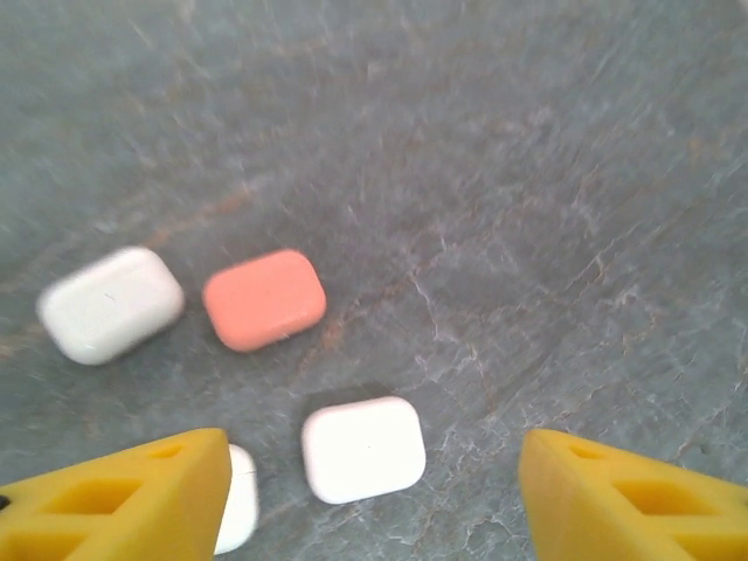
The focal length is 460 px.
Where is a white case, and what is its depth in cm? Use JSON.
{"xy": [362, 449], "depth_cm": 21.8}
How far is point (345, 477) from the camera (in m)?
0.213
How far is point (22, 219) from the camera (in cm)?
24.4
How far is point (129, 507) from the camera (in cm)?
6.3
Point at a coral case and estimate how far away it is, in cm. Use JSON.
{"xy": [264, 298], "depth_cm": 23.6}
